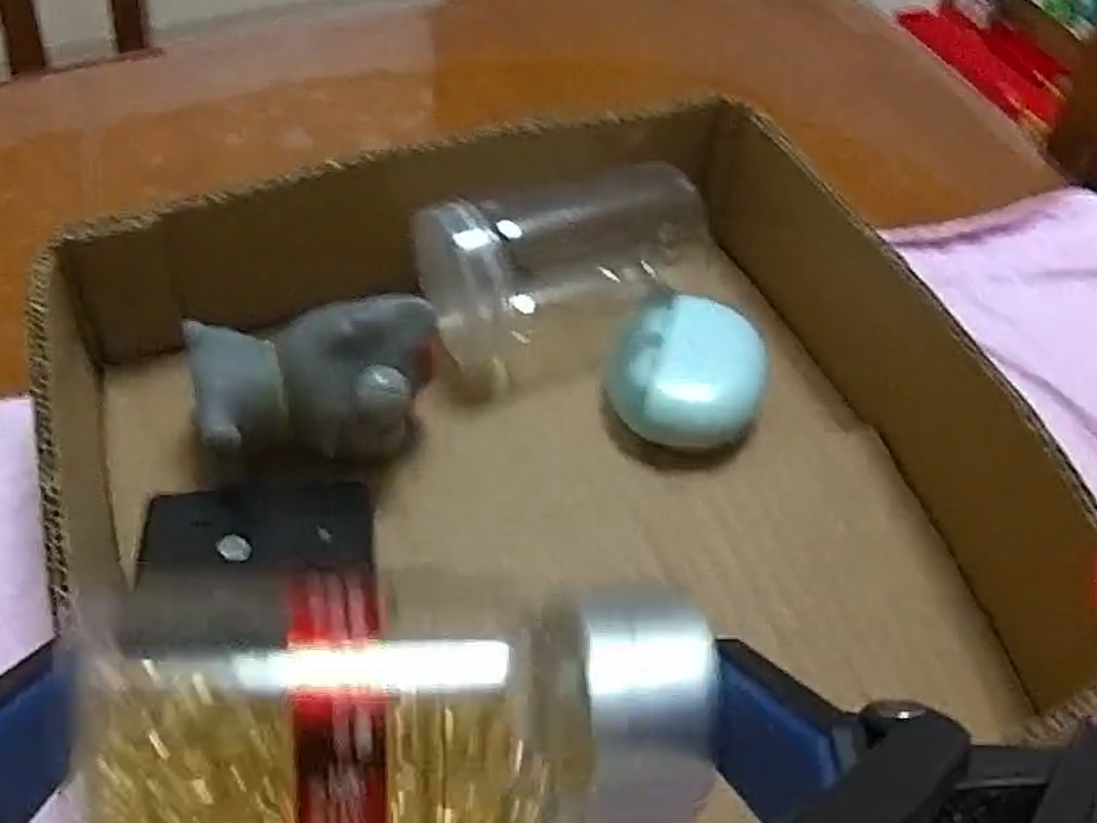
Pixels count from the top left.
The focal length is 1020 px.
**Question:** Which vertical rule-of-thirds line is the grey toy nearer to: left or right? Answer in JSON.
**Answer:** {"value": "left"}

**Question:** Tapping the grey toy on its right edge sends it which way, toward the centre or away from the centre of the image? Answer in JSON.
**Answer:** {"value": "away from the centre"}

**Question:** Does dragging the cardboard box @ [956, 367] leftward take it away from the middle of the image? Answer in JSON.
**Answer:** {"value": "no"}

